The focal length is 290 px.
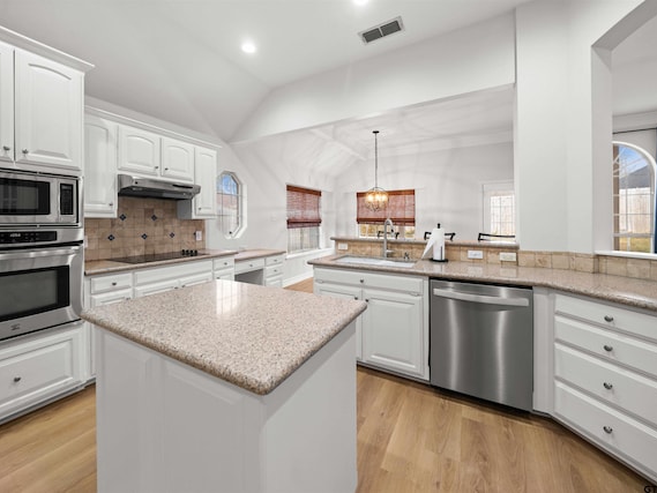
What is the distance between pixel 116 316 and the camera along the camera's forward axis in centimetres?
106

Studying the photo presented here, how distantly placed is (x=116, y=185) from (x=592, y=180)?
3793 mm

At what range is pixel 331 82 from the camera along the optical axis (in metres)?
3.30

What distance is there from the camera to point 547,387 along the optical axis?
187 centimetres

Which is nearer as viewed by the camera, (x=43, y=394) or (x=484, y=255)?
(x=43, y=394)

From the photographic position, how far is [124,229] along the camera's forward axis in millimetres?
3020

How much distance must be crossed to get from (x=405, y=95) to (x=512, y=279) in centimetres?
200

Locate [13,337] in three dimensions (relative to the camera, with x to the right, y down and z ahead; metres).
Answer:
(-1.93, 0.56, 1.69)

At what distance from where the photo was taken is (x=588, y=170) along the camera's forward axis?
7.05 ft

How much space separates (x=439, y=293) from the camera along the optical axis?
2.11 m

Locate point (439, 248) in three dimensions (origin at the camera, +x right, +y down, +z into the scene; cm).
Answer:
(95, 2, 262)

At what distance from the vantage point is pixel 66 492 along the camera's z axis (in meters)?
1.31

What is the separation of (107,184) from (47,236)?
888 millimetres

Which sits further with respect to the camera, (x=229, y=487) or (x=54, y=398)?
(x=54, y=398)

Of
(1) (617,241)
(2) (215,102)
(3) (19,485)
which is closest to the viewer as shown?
(3) (19,485)

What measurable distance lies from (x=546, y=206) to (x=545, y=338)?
3.45ft

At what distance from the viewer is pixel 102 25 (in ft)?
7.50

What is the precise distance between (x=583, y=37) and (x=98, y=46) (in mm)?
3743

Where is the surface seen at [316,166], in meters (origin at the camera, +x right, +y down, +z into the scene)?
(-0.29, -1.81, 6.71)

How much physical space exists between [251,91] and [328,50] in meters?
1.17

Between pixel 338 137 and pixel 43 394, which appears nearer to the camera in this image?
pixel 43 394

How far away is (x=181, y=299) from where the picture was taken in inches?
52.8

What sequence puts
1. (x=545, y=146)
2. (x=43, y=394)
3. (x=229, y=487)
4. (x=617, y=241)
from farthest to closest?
(x=617, y=241), (x=545, y=146), (x=43, y=394), (x=229, y=487)
